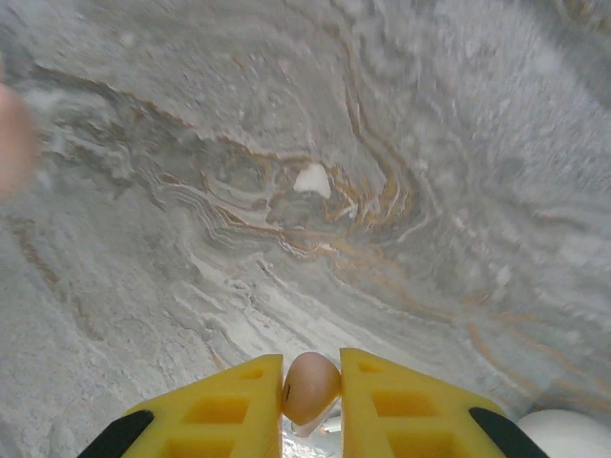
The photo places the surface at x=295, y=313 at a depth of 19.6 centimeters.
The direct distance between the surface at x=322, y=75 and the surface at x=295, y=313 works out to 13.4 centimeters.
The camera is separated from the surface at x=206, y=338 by 20.8 centimeters.
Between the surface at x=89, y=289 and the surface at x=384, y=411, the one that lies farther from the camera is the surface at x=89, y=289.
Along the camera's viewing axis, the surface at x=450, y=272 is 17.7 centimeters out.
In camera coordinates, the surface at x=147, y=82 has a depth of 25.1 centimeters.
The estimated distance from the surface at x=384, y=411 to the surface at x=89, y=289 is 22.7 centimeters.
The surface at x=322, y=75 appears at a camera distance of 21.3 centimeters.
